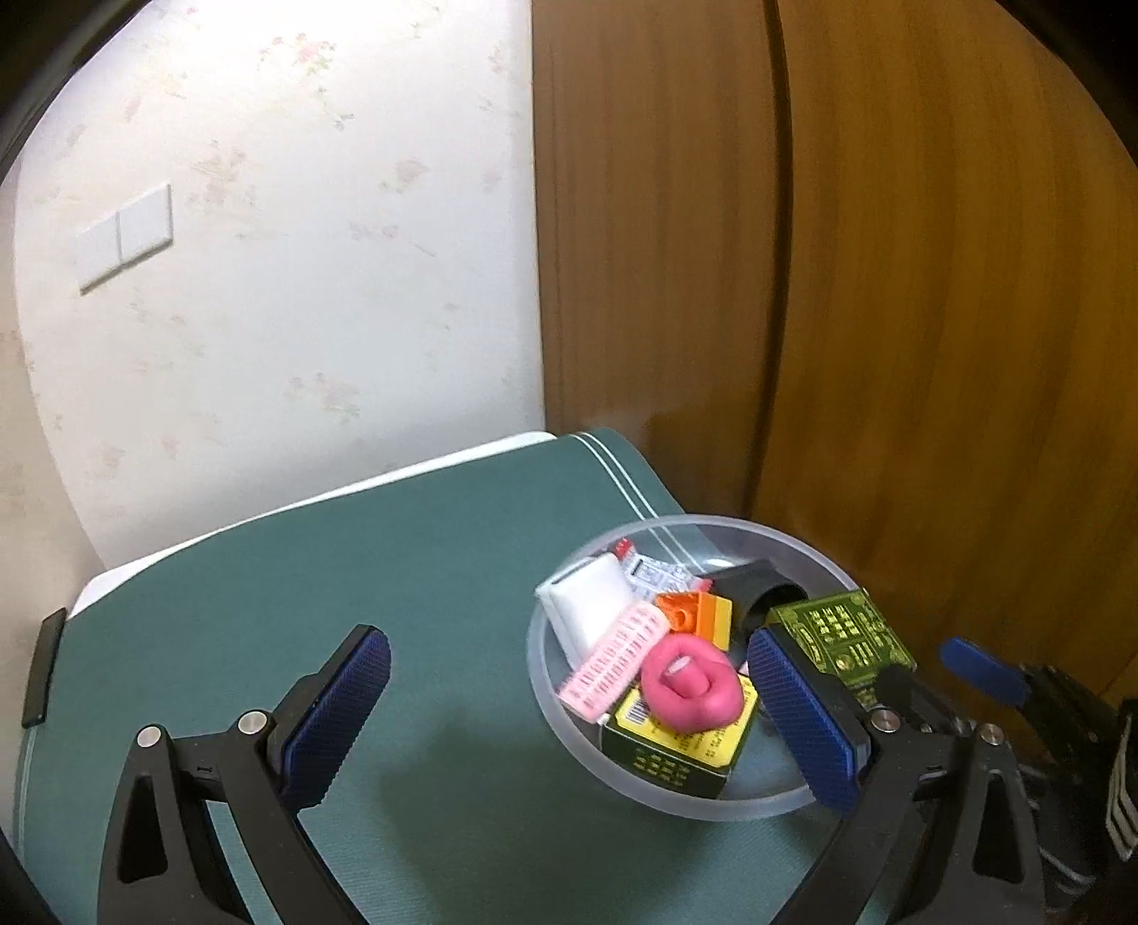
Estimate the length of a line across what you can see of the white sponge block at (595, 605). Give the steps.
True size ~ 5.1 cm
Edge pixels: (552, 627), (632, 588)
Size in pixels = sqrt((632 - 552)**2 + (627 - 588)**2) = 89 px
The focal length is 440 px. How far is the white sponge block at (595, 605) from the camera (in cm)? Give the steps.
Distance = focal length * true size / size in pixels = 440 * 5.1 / 89 = 25.2 cm
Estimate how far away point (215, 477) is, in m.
0.48
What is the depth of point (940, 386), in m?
0.18
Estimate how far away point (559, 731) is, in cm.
19.9
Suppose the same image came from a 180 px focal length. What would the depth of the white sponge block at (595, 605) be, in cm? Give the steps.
Distance = focal length * true size / size in pixels = 180 * 5.1 / 89 = 10.3 cm
